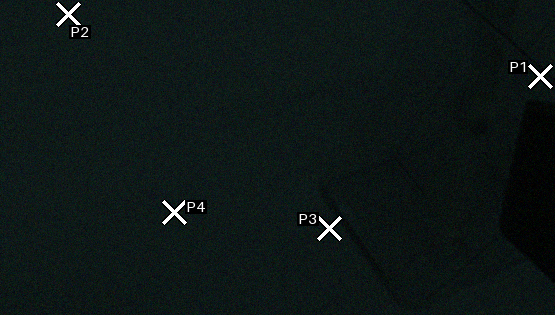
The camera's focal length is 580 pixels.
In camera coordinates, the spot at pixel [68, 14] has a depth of 263 mm.
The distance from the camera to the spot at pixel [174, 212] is 216 mm.
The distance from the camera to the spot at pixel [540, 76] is 150 mm.
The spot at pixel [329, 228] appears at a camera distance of 232 mm.
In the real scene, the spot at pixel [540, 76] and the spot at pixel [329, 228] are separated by 104 mm, point to point.
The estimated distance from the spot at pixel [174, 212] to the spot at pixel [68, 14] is 118 mm.
